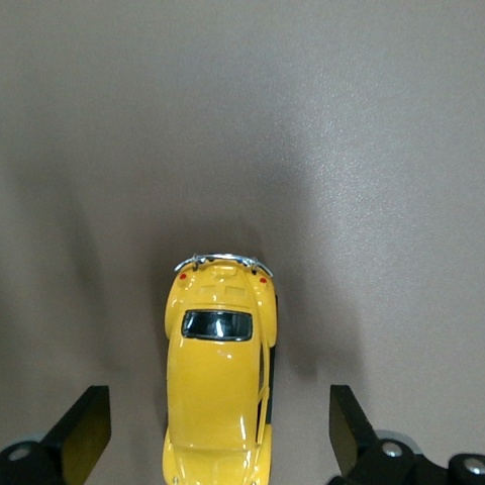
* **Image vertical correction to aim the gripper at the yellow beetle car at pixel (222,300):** up
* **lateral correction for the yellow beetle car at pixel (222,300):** right by 0.1 in
